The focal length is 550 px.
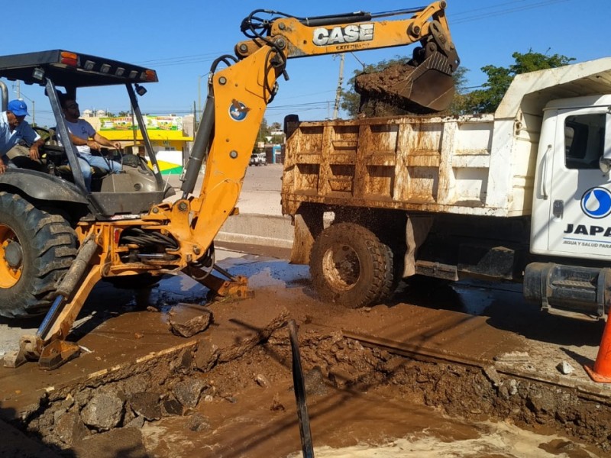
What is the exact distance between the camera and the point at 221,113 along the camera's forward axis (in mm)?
6207

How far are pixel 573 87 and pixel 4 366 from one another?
20.0 feet

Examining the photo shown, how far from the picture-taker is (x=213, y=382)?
217 inches

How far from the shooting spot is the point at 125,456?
414 cm

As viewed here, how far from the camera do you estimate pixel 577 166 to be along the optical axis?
18.2 ft

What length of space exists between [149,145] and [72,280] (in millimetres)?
2532

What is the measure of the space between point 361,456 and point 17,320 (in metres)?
4.36

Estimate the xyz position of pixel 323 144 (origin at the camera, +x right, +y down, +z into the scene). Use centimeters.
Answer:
(24, -111, 721)

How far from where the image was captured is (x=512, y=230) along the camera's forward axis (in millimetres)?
6375

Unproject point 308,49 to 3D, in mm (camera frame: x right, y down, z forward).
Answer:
(33, -2211, 6730)

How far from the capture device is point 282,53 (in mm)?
6461

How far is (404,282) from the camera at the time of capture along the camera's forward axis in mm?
8086

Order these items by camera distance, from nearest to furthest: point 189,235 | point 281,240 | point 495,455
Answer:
point 495,455, point 189,235, point 281,240

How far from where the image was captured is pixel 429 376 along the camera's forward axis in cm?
541

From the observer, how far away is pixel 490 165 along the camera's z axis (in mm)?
5723

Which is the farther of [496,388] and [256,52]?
[256,52]

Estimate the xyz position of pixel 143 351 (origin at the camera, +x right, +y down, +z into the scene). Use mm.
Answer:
(-1572, 1193, 5328)

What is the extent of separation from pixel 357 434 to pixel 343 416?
14.3 inches

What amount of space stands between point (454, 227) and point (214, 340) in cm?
314

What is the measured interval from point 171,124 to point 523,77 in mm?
40344

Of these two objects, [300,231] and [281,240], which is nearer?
[300,231]

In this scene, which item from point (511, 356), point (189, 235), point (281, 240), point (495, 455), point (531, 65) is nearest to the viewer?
point (495, 455)

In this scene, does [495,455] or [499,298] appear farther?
[499,298]
